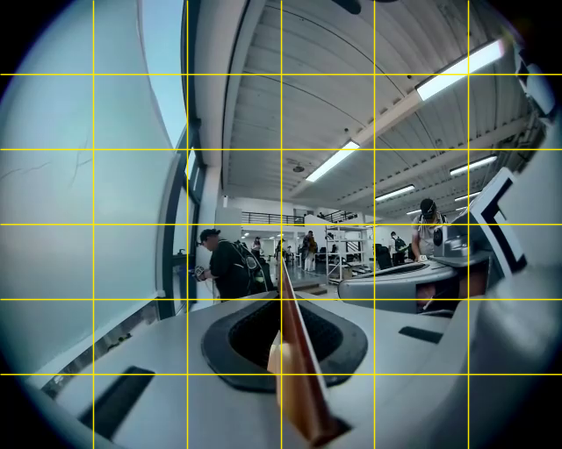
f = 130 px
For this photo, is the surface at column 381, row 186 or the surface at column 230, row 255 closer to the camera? the surface at column 230, row 255
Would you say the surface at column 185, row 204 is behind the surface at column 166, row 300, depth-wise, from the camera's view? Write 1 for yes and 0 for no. 1
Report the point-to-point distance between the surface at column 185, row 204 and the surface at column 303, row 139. ~1.97 meters
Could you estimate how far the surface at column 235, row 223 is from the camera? ~2.06 meters
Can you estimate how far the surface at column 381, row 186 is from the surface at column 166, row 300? ~4.63 meters
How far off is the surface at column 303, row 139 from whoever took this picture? ~1.87 meters
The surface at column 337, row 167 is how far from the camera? ~2.62 meters
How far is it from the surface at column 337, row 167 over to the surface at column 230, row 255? ~2.74 meters
